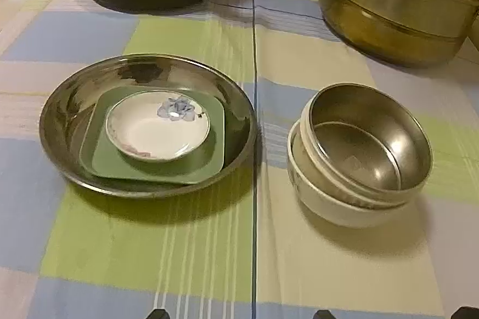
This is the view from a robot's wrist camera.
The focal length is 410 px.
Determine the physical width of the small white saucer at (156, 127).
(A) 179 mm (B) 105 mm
(B)
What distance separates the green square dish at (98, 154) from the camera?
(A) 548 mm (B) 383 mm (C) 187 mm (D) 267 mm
(B)
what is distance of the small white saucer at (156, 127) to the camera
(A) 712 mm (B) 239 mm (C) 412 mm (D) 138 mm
(C)
